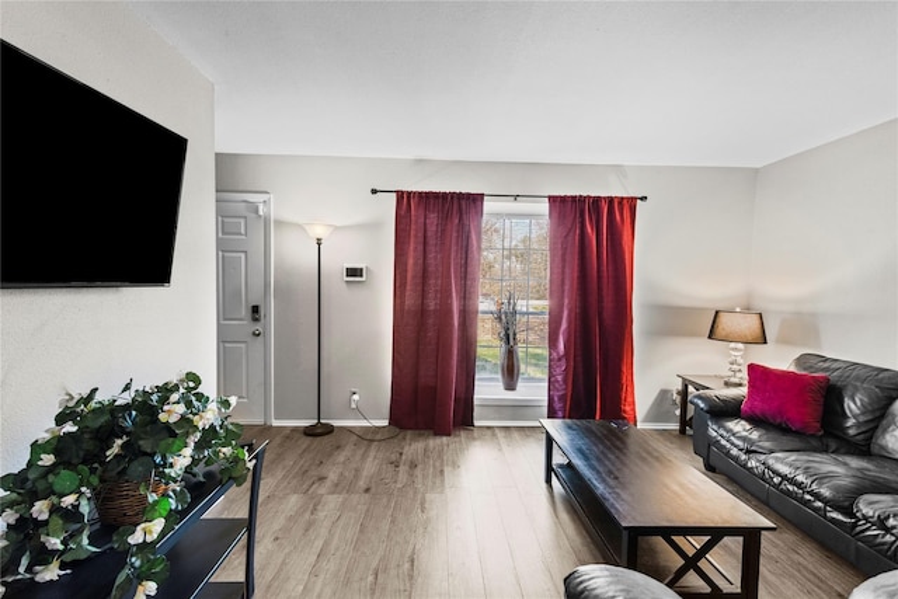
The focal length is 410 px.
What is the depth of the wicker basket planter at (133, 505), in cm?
125.0
